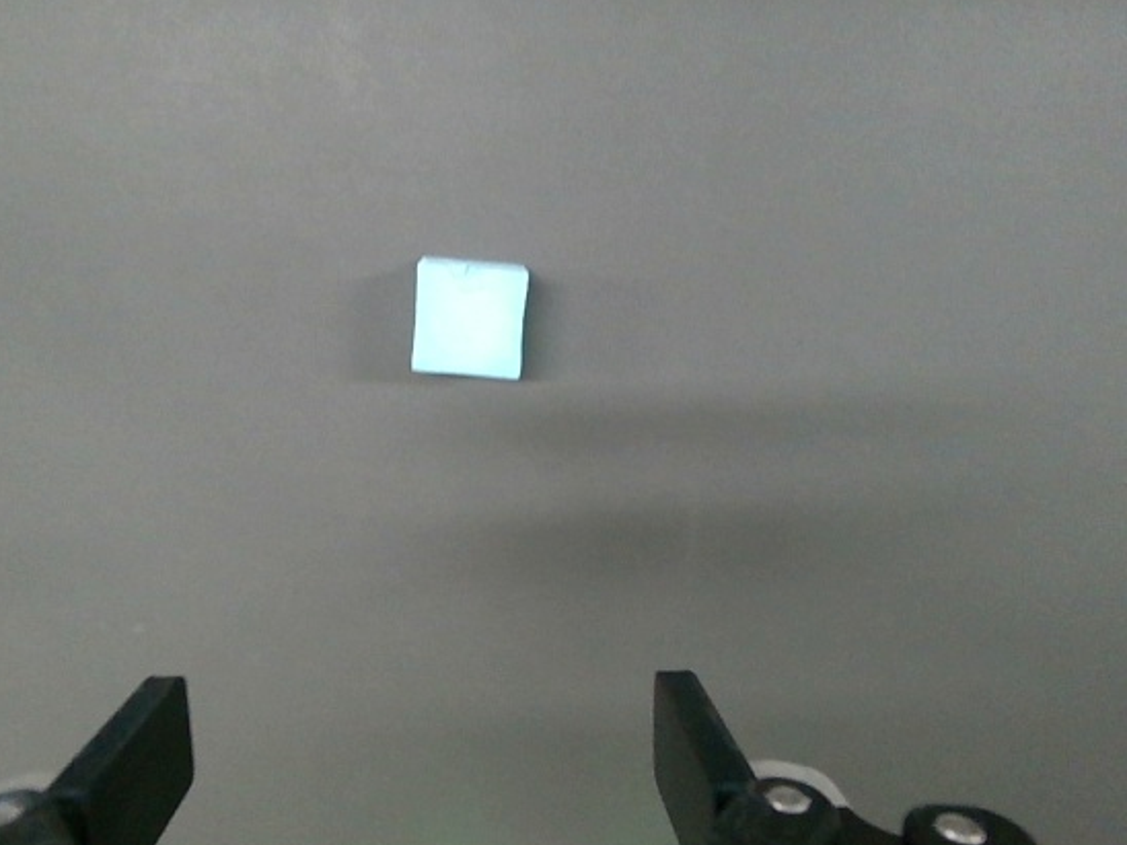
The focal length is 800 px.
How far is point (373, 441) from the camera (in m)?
0.52
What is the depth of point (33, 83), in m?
0.46
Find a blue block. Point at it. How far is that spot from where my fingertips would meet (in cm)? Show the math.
Where the fingertips would meet: at (425, 725), depth ≈ 16.4 cm
Blue block: at (465, 301), depth ≈ 43.4 cm
Forward = object depth − fingertip depth = 43.4 − 16.4 = 27.0 cm
Right of the fingertips ≈ 0.5 cm
Down from the fingertips ≈ -12.9 cm
Distance = √(forward² + right² + down²) = √(27.0² + 0.5² + (-12.9)²) = 29.9 cm
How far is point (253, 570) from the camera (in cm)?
53.8
